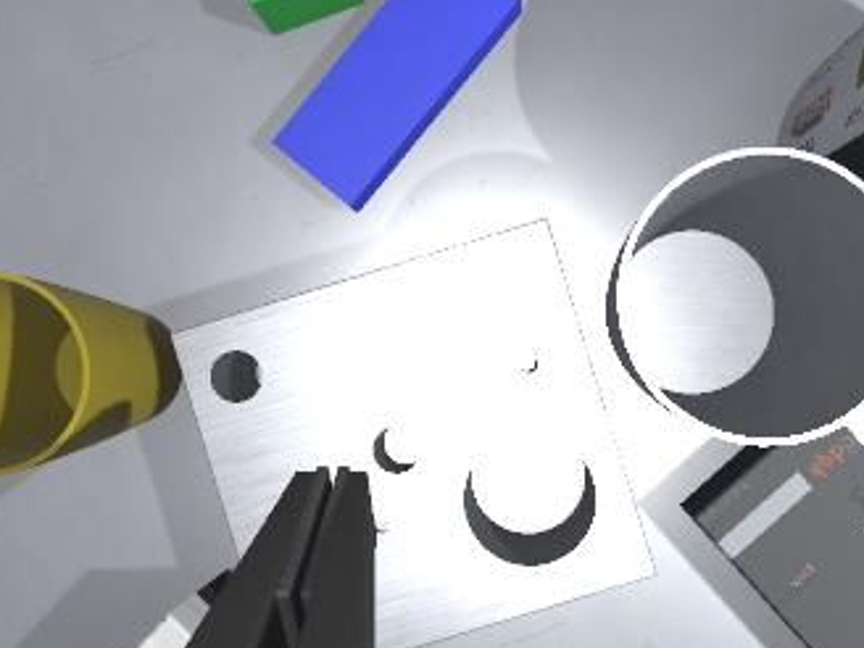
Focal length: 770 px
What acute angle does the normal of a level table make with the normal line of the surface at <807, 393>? 86 degrees
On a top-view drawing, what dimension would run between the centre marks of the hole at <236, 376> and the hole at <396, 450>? 5 centimeters
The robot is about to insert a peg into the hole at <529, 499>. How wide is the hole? 4 centimeters
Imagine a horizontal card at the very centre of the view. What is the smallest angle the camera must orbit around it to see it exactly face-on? 7 degrees
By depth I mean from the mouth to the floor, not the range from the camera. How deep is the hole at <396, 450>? 2 centimeters
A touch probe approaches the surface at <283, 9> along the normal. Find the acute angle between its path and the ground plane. 0 degrees
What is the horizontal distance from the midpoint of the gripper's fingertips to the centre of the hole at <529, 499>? 4 centimeters
